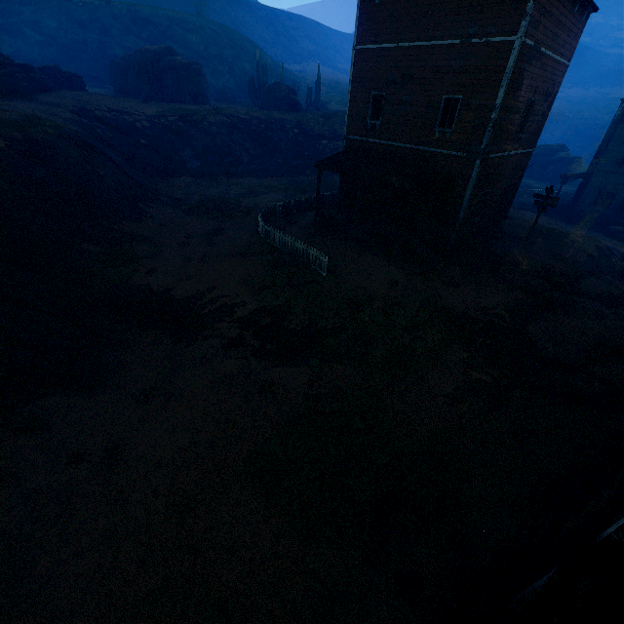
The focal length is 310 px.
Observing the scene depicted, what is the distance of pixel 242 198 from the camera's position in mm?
25109

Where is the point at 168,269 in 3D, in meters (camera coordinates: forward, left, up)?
(15.09, 6.95, 2.05)

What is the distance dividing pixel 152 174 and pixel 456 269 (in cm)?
2562

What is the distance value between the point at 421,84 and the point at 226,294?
13231 mm

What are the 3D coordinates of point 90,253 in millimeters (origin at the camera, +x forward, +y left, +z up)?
(14758, 10492, 2790)

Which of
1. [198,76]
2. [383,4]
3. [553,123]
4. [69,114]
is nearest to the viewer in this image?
[383,4]

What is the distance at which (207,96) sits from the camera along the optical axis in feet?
130

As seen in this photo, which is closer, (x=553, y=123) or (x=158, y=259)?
(x=158, y=259)

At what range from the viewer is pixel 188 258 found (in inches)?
619

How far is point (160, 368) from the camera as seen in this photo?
1213cm

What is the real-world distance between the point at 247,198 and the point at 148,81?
64.2ft

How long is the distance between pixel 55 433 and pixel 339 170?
1628 centimetres

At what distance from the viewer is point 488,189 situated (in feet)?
53.2

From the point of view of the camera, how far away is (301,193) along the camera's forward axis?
28.0 m

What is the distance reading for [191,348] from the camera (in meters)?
12.5

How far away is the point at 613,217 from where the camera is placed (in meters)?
31.5

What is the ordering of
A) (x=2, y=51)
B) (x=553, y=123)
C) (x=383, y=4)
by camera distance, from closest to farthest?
(x=383, y=4) < (x=2, y=51) < (x=553, y=123)

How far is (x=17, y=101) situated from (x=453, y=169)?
105 ft

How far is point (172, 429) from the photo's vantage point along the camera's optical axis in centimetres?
998

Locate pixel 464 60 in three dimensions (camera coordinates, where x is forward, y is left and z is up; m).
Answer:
(13.01, -6.36, 10.47)

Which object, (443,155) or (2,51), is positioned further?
(2,51)

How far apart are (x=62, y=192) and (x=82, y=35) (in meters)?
53.5

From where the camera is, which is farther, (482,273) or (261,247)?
(261,247)
